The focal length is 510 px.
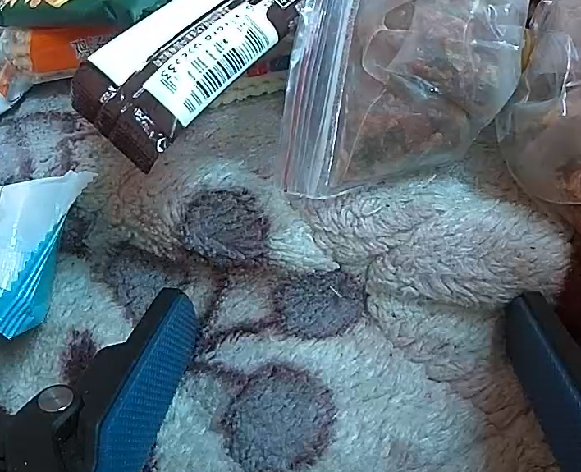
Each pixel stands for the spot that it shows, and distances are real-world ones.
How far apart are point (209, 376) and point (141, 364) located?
0.025 metres

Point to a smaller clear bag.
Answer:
[577, 108]

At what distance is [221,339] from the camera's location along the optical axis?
0.388 ft

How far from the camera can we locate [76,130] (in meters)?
0.157

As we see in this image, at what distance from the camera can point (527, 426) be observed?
3.78 inches

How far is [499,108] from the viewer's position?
110 millimetres

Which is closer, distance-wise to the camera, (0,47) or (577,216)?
(577,216)

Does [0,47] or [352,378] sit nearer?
[352,378]

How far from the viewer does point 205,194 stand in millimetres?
125

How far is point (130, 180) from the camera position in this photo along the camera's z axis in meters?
0.131

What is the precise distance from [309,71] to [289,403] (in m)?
0.074

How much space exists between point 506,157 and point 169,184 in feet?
0.284

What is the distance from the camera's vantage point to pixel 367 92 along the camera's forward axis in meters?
0.110

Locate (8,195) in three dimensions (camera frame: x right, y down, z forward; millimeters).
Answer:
(-73, -8, 116)

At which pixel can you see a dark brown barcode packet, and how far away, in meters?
(190, 50), 0.097 meters

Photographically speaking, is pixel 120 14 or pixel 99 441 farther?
pixel 120 14

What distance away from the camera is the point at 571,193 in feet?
0.350

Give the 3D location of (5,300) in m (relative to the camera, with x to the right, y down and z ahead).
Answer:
(-0.067, 0.017, 0.105)

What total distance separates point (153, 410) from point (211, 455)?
0.060 feet
